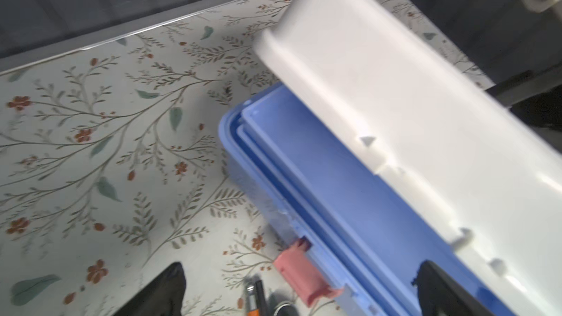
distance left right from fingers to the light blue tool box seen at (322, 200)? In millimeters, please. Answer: 15 millimeters to the right.
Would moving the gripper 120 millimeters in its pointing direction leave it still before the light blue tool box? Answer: no
